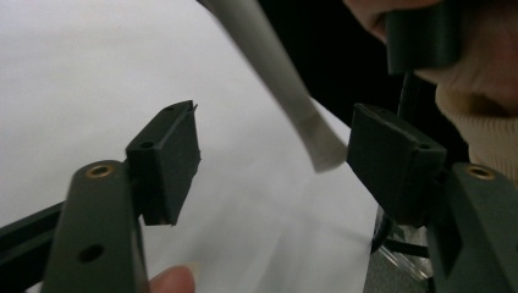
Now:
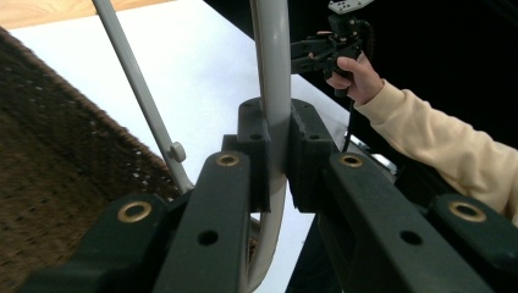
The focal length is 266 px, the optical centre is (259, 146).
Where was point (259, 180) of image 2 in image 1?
on the gripper
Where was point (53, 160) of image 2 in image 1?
out of view
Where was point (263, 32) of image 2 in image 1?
moved
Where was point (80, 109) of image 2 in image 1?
out of view
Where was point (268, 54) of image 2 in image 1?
moved
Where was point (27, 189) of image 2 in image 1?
out of view
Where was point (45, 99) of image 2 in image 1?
out of view
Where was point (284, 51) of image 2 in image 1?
moved
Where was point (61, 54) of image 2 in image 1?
out of view
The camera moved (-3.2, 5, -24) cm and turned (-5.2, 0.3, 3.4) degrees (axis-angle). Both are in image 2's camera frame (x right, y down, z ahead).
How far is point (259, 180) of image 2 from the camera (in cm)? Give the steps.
Match in image 1: it moves with the camera, so can't triangulate
Depth ≈ 8.8 cm
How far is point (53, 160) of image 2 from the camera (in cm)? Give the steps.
Match in image 1: out of view, so can't triangulate
Depth ≈ 28.2 cm
